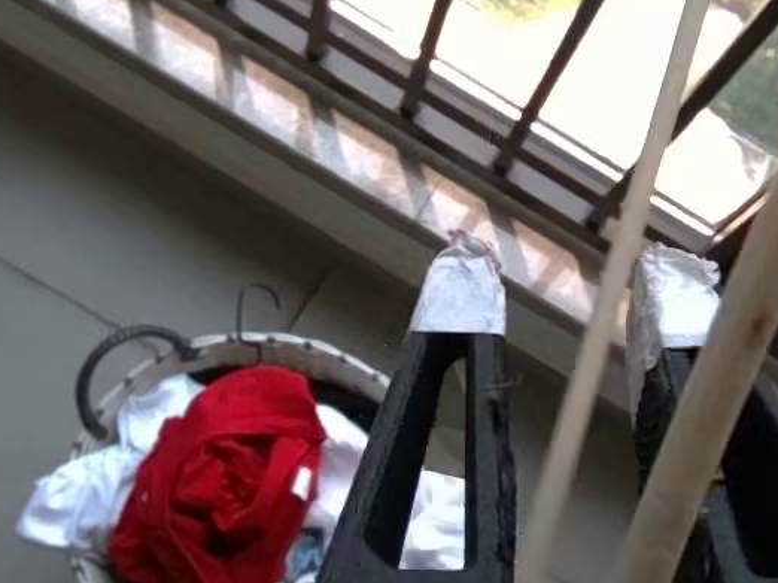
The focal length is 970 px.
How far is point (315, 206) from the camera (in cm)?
123.7
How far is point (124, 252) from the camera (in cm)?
130.6
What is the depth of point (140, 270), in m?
1.303
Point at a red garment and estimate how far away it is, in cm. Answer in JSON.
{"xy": [204, 536], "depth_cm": 83.7}
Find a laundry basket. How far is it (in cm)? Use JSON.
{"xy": [218, 352], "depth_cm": 98.8}
